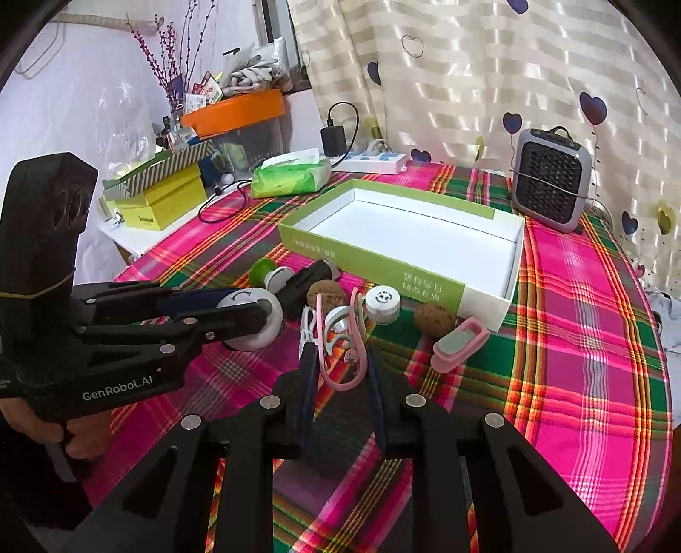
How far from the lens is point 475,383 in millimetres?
152

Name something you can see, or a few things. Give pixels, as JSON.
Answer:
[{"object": "pink looped earpiece", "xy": [341, 366]}]

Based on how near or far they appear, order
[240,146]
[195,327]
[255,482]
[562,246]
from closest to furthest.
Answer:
[255,482] < [195,327] < [562,246] < [240,146]

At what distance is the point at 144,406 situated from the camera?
161 mm

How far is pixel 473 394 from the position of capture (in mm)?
146

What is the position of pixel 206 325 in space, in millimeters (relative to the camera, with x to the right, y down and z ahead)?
(-69, 21, 122)

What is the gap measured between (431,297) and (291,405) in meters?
0.155

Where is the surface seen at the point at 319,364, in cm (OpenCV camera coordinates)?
(-0.9, 3.5, 11.1)

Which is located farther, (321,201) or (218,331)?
(321,201)

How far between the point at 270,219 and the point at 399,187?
7.57 inches

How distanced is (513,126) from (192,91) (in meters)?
0.747

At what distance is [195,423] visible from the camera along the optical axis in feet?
0.208

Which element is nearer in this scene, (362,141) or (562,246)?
(562,246)

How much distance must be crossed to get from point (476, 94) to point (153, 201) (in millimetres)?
665

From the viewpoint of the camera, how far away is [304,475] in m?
0.124

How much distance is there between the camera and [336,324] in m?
0.136

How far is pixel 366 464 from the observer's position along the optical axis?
0.414 feet

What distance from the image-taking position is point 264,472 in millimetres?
51
